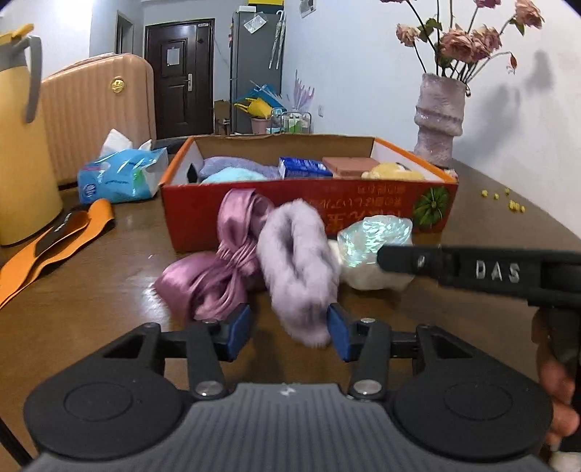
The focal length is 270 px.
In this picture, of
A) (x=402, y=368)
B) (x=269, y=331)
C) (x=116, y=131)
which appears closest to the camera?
(x=402, y=368)

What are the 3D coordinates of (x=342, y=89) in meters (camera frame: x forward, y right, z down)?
(1.430, 0.315, -0.923)

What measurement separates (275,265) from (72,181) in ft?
1.61

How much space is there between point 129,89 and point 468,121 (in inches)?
35.34

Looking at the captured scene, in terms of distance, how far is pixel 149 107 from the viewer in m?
0.44

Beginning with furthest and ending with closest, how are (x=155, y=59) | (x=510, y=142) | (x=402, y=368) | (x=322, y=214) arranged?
(x=155, y=59), (x=510, y=142), (x=322, y=214), (x=402, y=368)

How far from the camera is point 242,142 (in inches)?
16.06

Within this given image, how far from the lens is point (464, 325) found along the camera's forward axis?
181 millimetres

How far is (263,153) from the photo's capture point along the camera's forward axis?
421mm

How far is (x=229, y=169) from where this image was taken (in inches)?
12.98

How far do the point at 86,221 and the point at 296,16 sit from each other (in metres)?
2.62

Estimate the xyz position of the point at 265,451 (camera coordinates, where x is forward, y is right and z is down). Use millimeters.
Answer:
(40, -5, 40)

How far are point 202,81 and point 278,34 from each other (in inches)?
77.27

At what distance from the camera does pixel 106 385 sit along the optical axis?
50 millimetres

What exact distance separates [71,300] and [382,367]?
245 mm

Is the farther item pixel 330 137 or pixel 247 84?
pixel 247 84

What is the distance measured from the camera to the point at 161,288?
6.35 inches

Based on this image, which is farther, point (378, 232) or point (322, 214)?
point (322, 214)

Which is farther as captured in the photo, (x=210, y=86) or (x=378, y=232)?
(x=210, y=86)

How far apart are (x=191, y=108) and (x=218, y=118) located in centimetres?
59.6

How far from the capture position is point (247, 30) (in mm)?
2164

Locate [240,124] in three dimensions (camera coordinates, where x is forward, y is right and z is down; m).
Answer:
(2.760, -0.538, -1.298)

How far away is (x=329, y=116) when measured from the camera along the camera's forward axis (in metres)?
1.65
